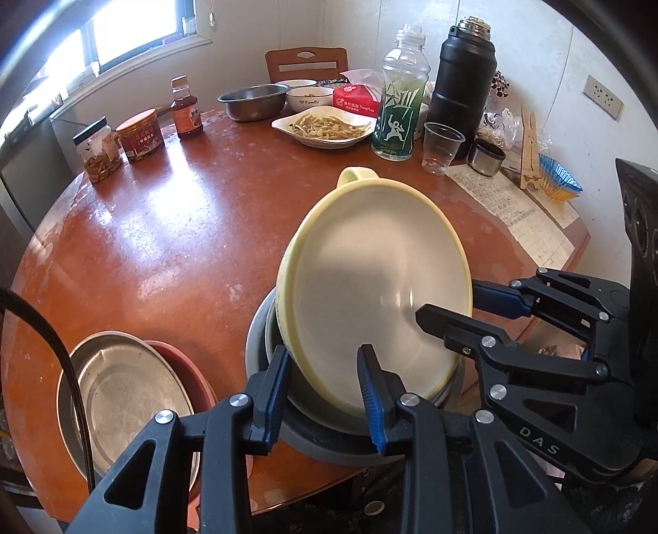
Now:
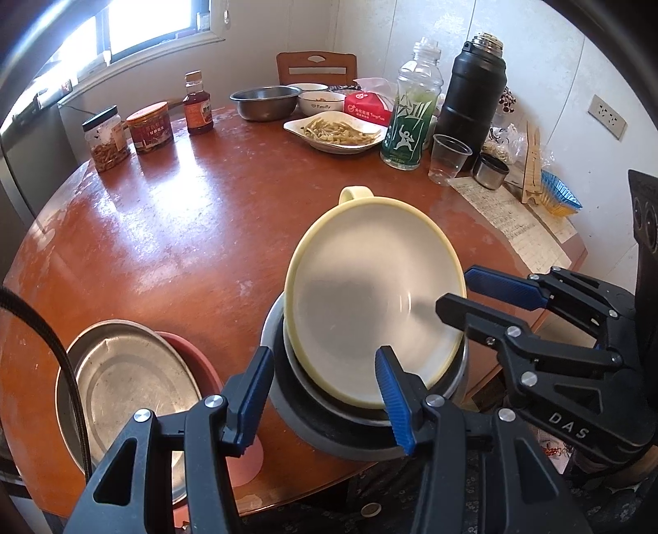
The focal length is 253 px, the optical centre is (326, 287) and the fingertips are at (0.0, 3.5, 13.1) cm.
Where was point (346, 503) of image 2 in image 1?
[350, 502]
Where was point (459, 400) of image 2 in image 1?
[456, 400]
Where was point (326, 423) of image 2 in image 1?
[315, 428]
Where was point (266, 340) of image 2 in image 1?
[251, 345]
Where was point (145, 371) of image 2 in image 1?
[140, 380]
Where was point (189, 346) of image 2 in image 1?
[179, 354]
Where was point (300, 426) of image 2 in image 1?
[286, 432]
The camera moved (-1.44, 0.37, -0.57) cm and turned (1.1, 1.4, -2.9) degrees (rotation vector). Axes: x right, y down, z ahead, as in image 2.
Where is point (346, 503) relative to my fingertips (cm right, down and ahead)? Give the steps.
In image 1: (350, 502)
Lens distortion: too large to triangulate
Depth by eye ≈ 23.1 cm
Right of the camera ≈ 2.5 cm
Down from the camera ≈ 27.4 cm
Offset = (right, down, depth) - fingertips = (2.5, 27.4, 23.1) - (0.0, 3.5, 13.1) = (2.5, 23.9, 10.0) cm
Is that point where the fingertips would close? no
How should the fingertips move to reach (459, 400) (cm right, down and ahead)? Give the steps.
In image 1: (456, 400)
Lens distortion: too large to triangulate
Depth by eye ≈ 13.8 cm
Right of the camera ≈ 8.8 cm
Down from the camera ≈ 7.5 cm
Offset = (right, down, depth) - fingertips = (8.8, 7.5, 13.8) - (0.0, 3.5, 13.1) = (8.8, 4.0, 0.7) cm
Is that point where the fingertips would close? no
